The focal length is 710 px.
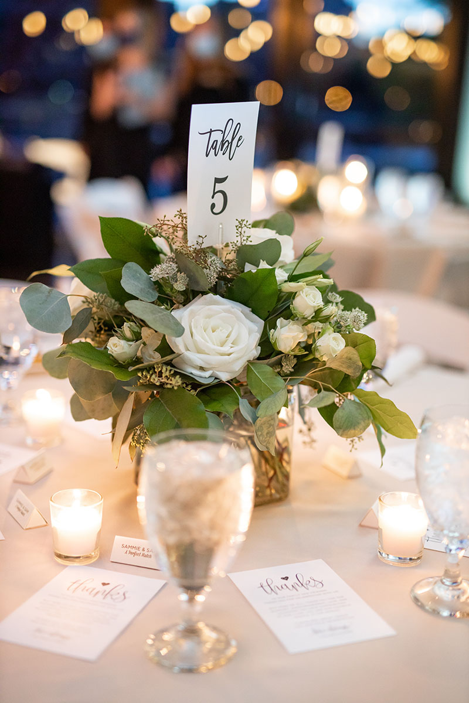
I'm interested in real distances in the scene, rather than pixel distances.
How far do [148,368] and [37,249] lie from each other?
500 cm

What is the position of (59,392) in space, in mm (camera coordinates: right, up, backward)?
(-307, -73, -1238)

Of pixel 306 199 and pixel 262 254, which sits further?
pixel 306 199

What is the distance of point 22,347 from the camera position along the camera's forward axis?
3.90 feet

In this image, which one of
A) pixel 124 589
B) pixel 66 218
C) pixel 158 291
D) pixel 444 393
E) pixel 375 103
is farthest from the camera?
pixel 375 103

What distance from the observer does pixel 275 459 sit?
1.01 meters

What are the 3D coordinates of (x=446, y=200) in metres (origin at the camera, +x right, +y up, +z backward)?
(1.80, 1.28, -6.00)

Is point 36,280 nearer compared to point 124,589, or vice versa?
point 124,589

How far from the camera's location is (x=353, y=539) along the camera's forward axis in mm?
933

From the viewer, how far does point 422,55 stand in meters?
6.45

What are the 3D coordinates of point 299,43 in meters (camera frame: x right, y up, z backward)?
(0.60, 2.85, -6.52)

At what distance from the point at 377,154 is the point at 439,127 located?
0.61m

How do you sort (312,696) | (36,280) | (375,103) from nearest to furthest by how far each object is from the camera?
(312,696) → (36,280) → (375,103)

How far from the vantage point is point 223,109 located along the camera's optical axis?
989 millimetres

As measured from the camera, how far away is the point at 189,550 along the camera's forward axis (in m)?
0.61

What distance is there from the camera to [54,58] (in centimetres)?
712

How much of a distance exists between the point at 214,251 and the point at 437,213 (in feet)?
13.2

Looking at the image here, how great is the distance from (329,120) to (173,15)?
1882 mm

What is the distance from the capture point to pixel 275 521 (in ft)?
3.18

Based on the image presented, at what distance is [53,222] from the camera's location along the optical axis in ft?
19.1

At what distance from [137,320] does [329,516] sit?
384mm

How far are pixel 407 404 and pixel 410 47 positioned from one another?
5892 millimetres

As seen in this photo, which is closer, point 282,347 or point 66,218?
point 282,347
